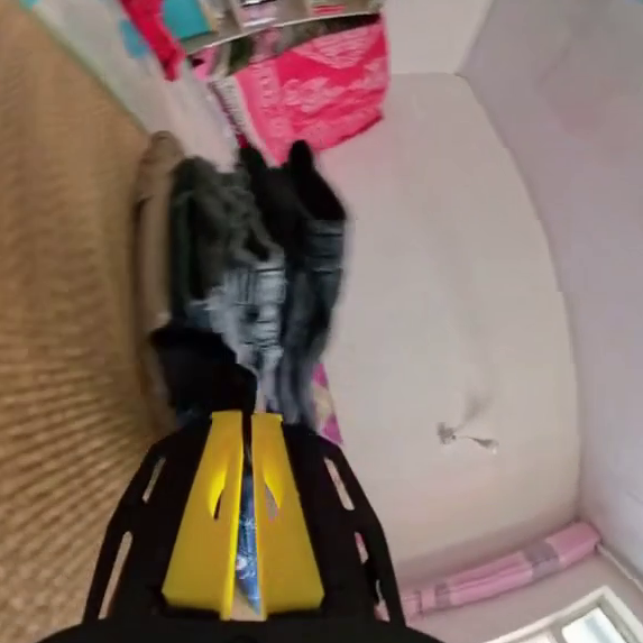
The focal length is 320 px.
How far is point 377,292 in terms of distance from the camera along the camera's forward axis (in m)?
2.340

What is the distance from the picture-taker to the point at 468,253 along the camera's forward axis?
90.29 inches

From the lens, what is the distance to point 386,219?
2.366 metres

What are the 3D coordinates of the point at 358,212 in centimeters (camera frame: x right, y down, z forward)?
(29.3, -81.9, 237.9)

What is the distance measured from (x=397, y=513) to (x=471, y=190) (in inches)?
100.78

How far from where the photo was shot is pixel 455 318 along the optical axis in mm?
2282

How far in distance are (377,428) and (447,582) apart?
56.22 inches

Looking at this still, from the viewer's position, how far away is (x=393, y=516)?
2.176 meters

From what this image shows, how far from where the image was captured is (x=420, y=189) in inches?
92.80

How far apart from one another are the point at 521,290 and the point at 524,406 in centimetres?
87.2

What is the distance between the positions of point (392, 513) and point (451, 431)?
2.610ft

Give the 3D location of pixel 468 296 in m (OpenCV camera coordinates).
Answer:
(1.086, -0.224, 2.283)

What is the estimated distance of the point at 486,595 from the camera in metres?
1.717

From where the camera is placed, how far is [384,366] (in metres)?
2.292

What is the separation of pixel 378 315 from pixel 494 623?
2.471 meters

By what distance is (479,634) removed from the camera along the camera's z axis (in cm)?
138.1

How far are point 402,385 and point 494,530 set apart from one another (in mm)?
1541

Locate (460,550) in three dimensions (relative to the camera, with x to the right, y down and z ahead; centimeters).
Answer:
(131.0, 180.7, 211.0)
